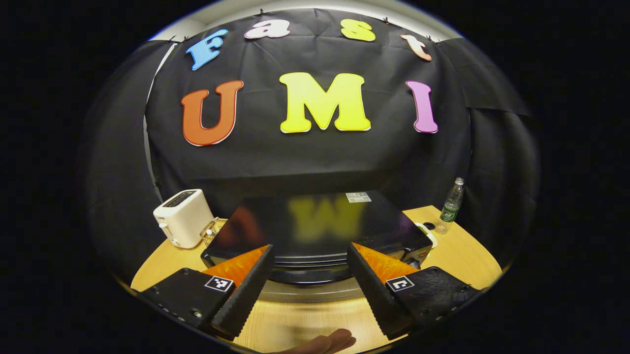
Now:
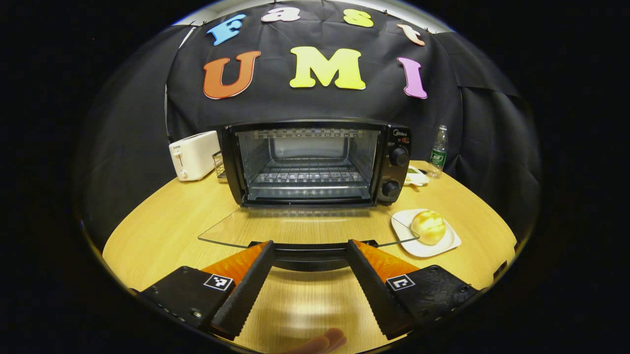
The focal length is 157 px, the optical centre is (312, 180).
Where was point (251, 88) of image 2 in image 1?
[236, 134]
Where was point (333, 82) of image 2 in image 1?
[333, 124]
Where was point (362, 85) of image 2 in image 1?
[367, 125]
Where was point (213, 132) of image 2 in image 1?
[199, 193]
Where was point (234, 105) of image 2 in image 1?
[218, 156]
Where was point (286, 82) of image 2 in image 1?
[276, 125]
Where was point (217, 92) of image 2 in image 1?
[198, 137]
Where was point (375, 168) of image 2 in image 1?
hidden
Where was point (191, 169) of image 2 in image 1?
[181, 239]
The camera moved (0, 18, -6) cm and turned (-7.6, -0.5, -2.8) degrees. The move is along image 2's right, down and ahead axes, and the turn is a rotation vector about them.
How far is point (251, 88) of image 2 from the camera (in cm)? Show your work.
Same point in image 1: (236, 134)
Lens distortion: too large to triangulate
Depth by eye ≈ 52.3 cm
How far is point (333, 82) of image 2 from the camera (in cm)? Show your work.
Same point in image 1: (333, 124)
Lens distortion: too large to triangulate
Depth by eye ≈ 53.4 cm
